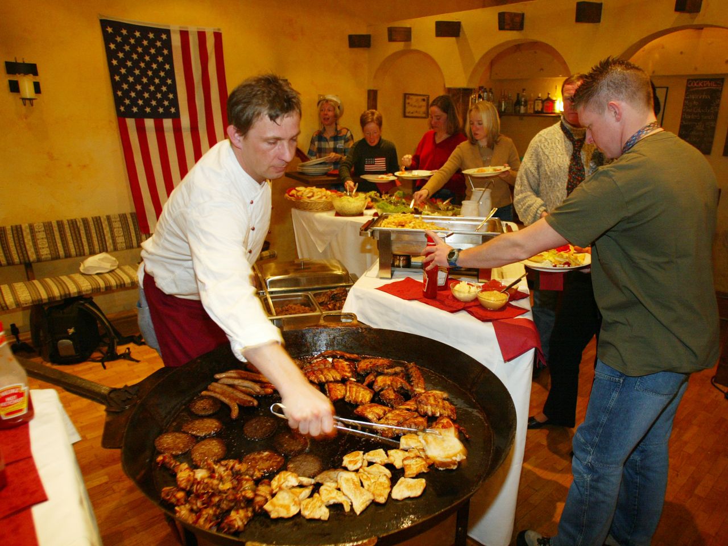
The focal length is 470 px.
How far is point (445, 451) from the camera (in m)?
1.550
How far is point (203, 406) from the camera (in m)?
1.786
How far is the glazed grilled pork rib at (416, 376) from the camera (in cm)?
194.6
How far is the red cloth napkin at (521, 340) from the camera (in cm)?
206.1
